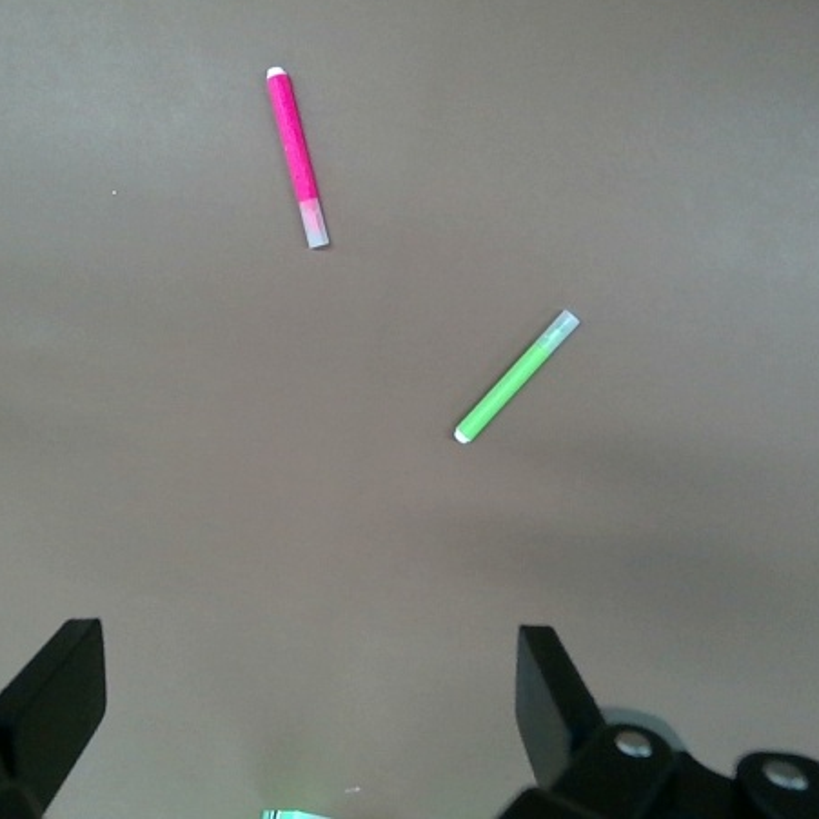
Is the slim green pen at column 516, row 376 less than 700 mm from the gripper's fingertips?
yes

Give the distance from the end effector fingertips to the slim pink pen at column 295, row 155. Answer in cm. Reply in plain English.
The distance from the fingertips to the slim pink pen at column 295, row 155 is 43.1 cm.

